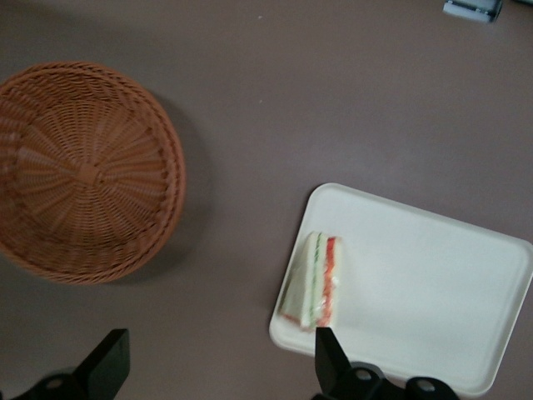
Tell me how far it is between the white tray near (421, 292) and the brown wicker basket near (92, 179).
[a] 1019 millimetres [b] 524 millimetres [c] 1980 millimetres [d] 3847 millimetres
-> [b]
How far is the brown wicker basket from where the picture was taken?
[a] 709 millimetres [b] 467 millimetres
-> [b]
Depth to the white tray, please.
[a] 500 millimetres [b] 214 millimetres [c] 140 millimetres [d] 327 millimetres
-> [a]
